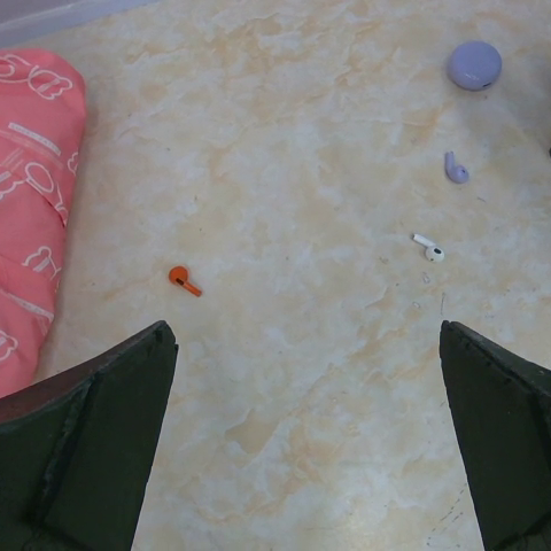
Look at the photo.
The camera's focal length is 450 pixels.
Tell me how much farther the gripper must advance to line up with the white earbud located at (428, 246). Answer in a sentence. Counting only the direction the gripper points, the white earbud located at (428, 246) is ahead of the jaw tips by 0.187 m.
From the fingertips, how far forward (along the gripper axis) is the orange earbud located at (183, 280)? Answer in a sentence. The orange earbud located at (183, 280) lies ahead of the gripper tips, along the gripper axis, by 0.158 m.
Looking at the image, is the lilac earbud located at (456, 169) situated on the gripper's left or right? Answer in a sentence. Aligning the TCP with the lilac earbud located at (456, 169) requires a shift to the right.
sideways move needed to align with the white earbud located at (428, 246)? Answer in a sentence. Taken left-right from the claw, the white earbud located at (428, 246) is located 0.103 m right.
How far left/right must the TCP travel to sit in line with the orange earbud located at (183, 280)? Answer in a sentence. The left-right offset of the orange earbud located at (183, 280) with respect to the end effector is 0.106 m left.
How much does the wrist need to advance for the fingertips to be even with the lilac earbud located at (456, 169)? Answer in a sentence. The lilac earbud located at (456, 169) lies ahead of the gripper tips, along the gripper axis, by 0.251 m.
